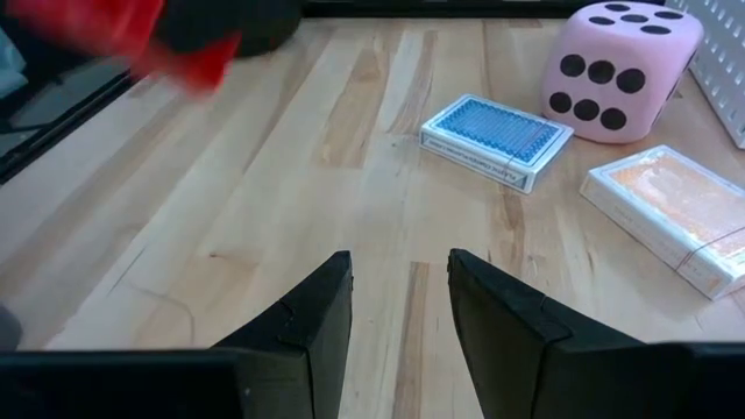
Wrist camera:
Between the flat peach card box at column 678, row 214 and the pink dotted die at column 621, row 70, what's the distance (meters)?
Approximately 0.102 meters.
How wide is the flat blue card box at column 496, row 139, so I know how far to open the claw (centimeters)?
Approximately 9.1 centimeters.
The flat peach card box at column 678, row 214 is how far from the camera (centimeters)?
Approximately 20.7 centimeters.
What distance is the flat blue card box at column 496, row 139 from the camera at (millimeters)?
Approximately 267 millimeters.
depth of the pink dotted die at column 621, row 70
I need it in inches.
Approximately 9.7 inches.
